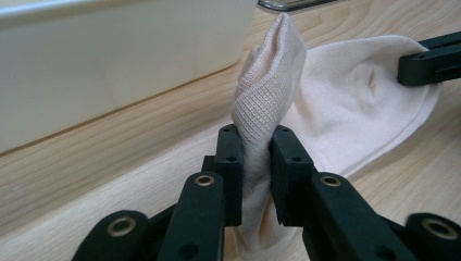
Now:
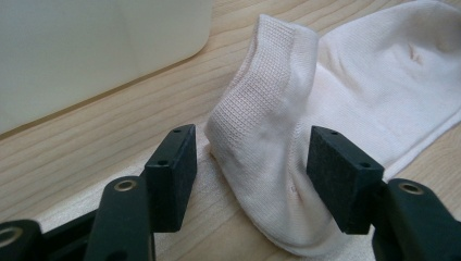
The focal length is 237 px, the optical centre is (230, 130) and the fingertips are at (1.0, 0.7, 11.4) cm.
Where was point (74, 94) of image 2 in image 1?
[154, 88]
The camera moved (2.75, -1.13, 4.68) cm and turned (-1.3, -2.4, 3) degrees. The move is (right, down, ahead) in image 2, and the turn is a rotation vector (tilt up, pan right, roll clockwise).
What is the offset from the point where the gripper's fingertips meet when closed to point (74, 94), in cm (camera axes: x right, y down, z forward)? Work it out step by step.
In image 1: (154, 88)
Lens distortion: small
Corrected for the turn = (154, 88) rotated by (1.3, 2.4, -3) degrees = (162, 87)
Parallax in x = 162 - 74 = 88 px
Pixels from centre = 162 - 230 = -68 px
Depth = (focal length * move right - pixels from centre * move ahead) / parallax = (237 * 2.75 - (-68) * 4.68) / 88 = (651.75 - (-318.24)) / 88 = 969.99 / 88 = 11.0 cm
Right of the camera = (x - centre x) * depth / focal length = (74 - 230) * 11.0 / 237 = -7.2 cm
Down from the camera = (y - centre y) * depth / focal length = (94 - 130) * 11.0 / 237 = -1.7 cm
From the fingertips = (right, down, depth) - fingertips = (-7.2, -1.7, 11.0) - (1.0, 0.7, 11.4) = (-8.2, -2.4, -0.4) cm
Between the fingers? no
